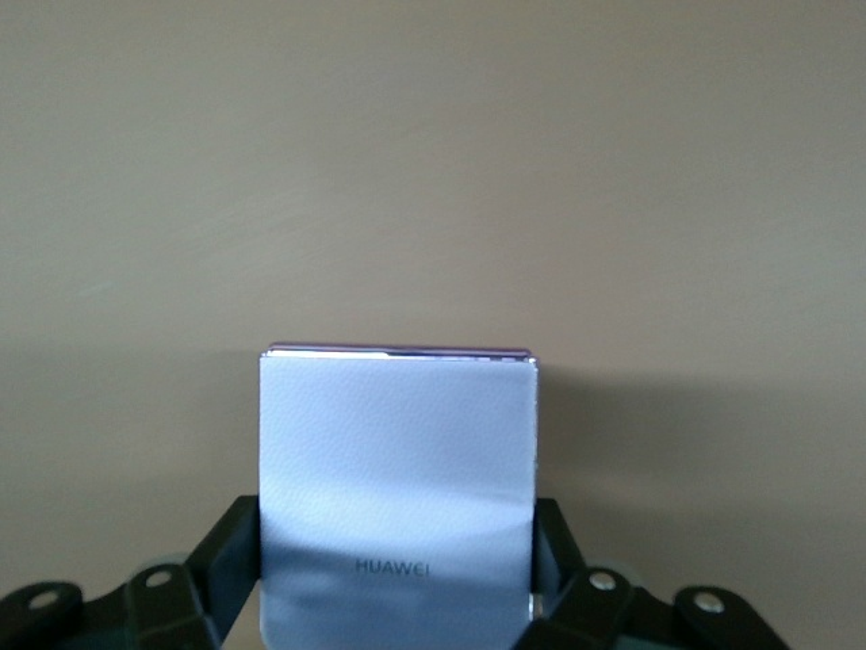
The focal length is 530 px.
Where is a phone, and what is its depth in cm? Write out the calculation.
Location: (398, 461)
Endpoints: (260, 496), (535, 496)
Span in pixels = 535 - 260 = 275 px
Actual span ≈ 7.4 cm
Distance = focal length × actual span / span in pixels = 530 × 7.4 / 275 = 14.3 cm
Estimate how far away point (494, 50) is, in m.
0.196
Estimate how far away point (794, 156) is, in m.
0.195
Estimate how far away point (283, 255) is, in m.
0.197
